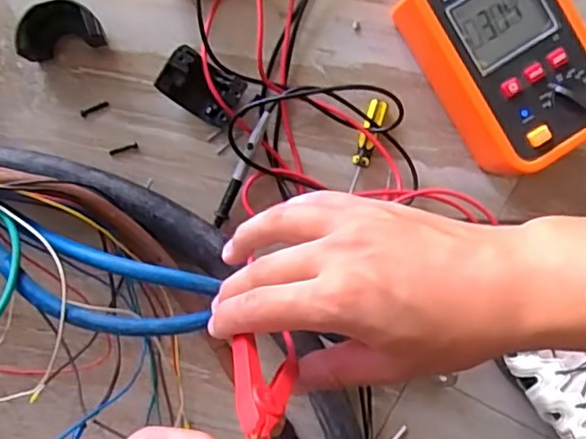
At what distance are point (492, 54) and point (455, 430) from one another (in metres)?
0.304

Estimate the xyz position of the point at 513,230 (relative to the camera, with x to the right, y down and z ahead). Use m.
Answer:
(0.098, 0.005, 0.277)

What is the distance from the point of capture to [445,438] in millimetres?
519

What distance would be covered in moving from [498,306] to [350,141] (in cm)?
26.4

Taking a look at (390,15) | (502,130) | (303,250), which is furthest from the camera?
(390,15)

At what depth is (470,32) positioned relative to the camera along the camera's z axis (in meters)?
0.444

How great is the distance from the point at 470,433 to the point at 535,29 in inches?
12.80

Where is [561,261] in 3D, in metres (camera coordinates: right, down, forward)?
(0.110, 0.017, 0.254)

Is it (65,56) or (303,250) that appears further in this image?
(65,56)

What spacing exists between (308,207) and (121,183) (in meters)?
0.195

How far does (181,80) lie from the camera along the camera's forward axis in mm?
471

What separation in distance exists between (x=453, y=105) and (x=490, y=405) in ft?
0.821

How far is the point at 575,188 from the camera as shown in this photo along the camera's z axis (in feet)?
1.699

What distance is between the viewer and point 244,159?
47.4 centimetres

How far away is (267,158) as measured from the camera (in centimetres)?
48.5

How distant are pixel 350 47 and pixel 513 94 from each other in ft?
0.432

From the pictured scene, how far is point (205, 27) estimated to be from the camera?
46.8cm

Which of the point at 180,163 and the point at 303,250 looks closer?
the point at 303,250

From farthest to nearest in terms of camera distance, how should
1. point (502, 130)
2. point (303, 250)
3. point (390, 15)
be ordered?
point (390, 15) → point (502, 130) → point (303, 250)

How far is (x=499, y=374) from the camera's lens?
1.685 ft

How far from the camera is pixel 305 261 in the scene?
28.4 centimetres

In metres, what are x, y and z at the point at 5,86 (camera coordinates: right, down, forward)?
(-0.219, -0.102, 0.472)

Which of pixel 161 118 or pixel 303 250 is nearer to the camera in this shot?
pixel 303 250
